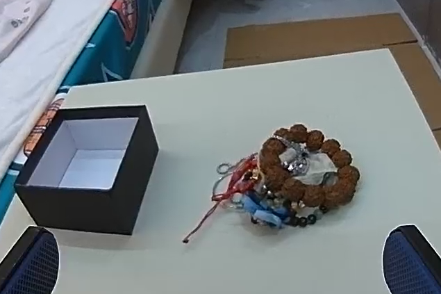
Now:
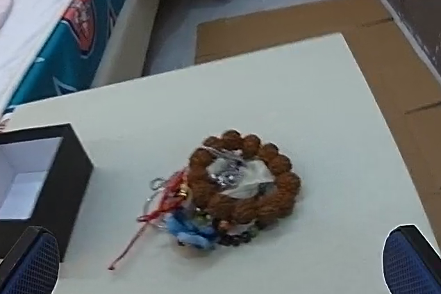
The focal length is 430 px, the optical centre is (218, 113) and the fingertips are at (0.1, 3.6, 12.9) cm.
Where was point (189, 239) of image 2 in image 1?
[264, 217]
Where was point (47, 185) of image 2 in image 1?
[126, 159]
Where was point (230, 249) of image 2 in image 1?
[297, 229]
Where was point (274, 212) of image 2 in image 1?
[339, 198]
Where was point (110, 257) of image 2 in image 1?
[183, 231]
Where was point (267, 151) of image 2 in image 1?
[330, 145]
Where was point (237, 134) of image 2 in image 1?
[304, 128]
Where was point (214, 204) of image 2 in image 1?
[288, 187]
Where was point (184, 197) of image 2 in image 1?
[256, 181]
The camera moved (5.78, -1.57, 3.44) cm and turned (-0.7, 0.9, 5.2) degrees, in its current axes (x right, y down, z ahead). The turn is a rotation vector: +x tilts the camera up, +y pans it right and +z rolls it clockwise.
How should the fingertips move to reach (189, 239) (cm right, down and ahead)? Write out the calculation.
In image 1: (264, 217)
Lens distortion: small
With the camera's turn undone = (264, 217) rotated by (0.7, -0.9, -5.2) degrees = (266, 207)
Disparity in x = 266 - 189 = 77 px
Pixels from centre = 266 - 218 = 48 px
Depth = (focal length * move right - pixels from centre * move ahead) / disparity = (430 * 5.78 - 48 * 3.44) / 77 = (2485.4 - 165.12) / 77 = 2320.28 / 77 = 30.1 cm
Right of the camera ≈ -2.1 cm
Down from the camera ≈ 9.1 cm
From the fingertips = (right, down, depth) - fingertips = (-2.1, 9.1, 30.1) - (0.1, 3.6, 12.9) = (-2.2, 5.5, 17.2) cm
Would the fingertips close on that exact spot? no
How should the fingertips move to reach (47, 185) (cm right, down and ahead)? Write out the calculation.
In image 1: (126, 159)
Lens distortion: too large to triangulate
Estimated depth ≈ 32.7 cm
Right of the camera ≈ -13.9 cm
Down from the camera ≈ 5.8 cm
From the fingertips = (right, down, depth) - fingertips = (-13.9, 5.8, 32.7) - (0.1, 3.6, 12.9) = (-14.0, 2.2, 19.8) cm
Would the fingertips close on that exact spot? no
